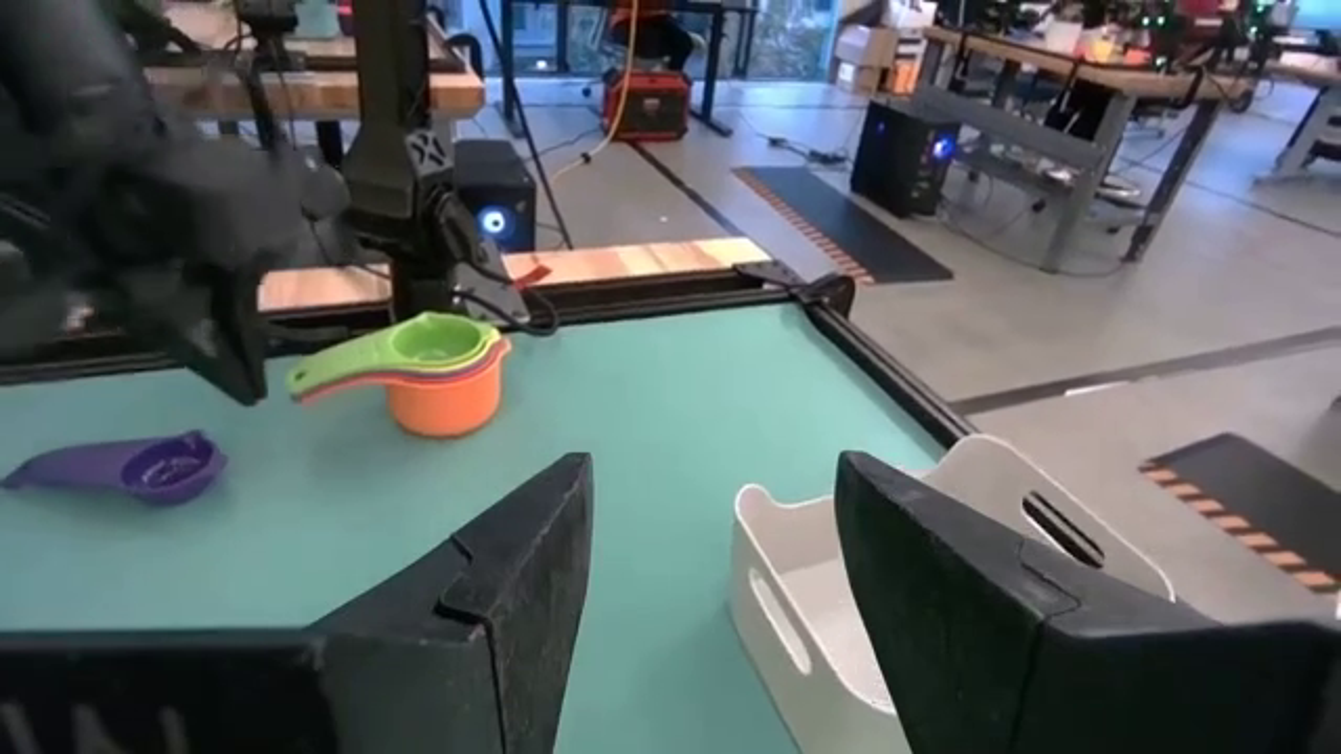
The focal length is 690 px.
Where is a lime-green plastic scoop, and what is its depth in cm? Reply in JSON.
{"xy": [434, 344], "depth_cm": 51.0}
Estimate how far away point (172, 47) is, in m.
1.38
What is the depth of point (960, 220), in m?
3.37
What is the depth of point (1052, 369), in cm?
230.4
